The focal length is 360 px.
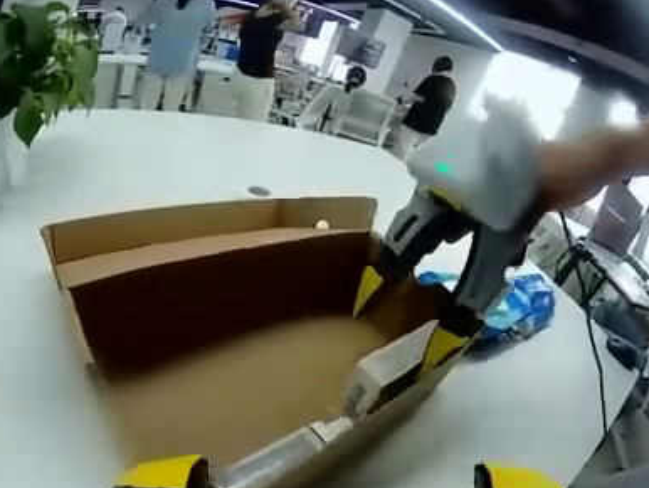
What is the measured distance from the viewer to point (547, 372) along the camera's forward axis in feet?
1.32

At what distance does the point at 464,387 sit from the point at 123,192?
519 millimetres

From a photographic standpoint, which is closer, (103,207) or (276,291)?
(276,291)

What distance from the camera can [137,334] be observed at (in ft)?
0.73

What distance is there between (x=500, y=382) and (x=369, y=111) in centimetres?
316.1

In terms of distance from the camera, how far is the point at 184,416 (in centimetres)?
21.2

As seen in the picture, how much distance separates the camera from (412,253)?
0.893ft

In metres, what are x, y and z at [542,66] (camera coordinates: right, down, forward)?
(2.829, -2.539, 3.691)

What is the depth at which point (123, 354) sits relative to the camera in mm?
221

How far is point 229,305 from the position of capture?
0.28m

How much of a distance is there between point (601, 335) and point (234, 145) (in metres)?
0.94

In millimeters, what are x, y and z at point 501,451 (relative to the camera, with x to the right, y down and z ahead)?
(170, 193, 264)

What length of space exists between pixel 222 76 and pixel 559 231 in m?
2.75

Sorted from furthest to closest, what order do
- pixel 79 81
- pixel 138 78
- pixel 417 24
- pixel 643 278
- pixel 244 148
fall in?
pixel 417 24
pixel 138 78
pixel 643 278
pixel 244 148
pixel 79 81

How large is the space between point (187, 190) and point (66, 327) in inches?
12.45

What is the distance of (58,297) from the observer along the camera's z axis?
26.2 cm

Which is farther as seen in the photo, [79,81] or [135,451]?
[79,81]

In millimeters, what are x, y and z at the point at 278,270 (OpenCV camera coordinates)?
(-39, 22, 300)

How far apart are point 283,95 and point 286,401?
313.0 centimetres

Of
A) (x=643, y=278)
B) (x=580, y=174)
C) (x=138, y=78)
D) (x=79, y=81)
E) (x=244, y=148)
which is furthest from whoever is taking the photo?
(x=138, y=78)

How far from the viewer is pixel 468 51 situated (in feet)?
14.87

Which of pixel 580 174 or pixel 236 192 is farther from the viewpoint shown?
pixel 236 192

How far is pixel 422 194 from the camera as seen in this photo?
0.26m
